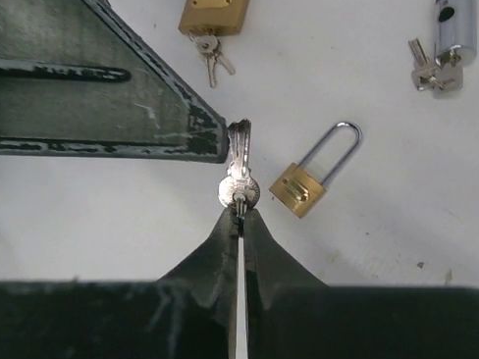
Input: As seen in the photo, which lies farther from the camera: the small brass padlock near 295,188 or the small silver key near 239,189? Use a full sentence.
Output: Comparing the small brass padlock near 295,188 with the small silver key near 239,189, the object at greater depth is the small brass padlock.
